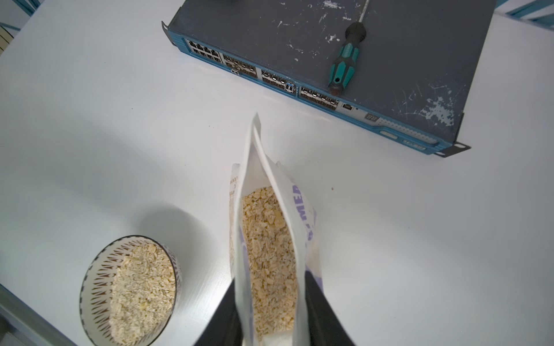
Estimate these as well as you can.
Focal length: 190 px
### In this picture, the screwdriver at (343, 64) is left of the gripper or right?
right

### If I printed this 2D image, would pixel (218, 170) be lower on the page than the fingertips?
no

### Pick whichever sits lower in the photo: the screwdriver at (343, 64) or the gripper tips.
the gripper tips

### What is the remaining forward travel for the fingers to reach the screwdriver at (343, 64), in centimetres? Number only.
21.0

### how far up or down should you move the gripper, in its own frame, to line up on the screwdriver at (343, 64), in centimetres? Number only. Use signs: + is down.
-9.0

